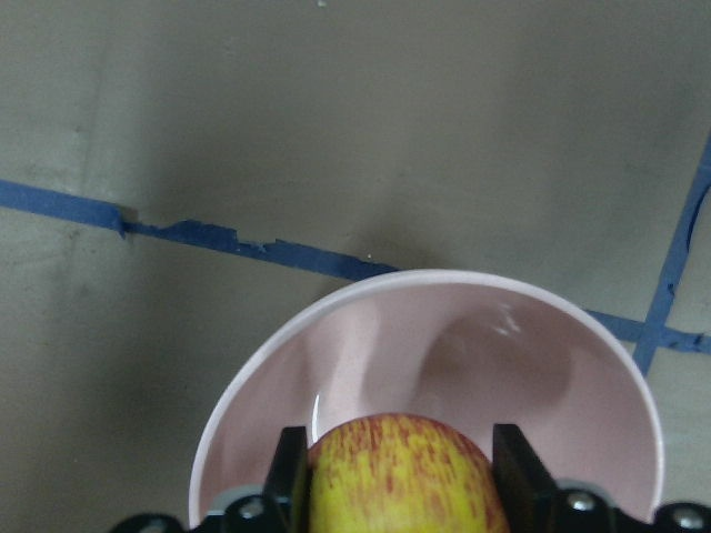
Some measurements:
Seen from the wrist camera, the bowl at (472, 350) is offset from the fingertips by 1.4 in right.
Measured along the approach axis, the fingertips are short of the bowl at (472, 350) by 2.2 in.
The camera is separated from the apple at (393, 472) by 5.1 in.
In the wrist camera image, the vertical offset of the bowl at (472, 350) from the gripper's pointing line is 0.7 in up.
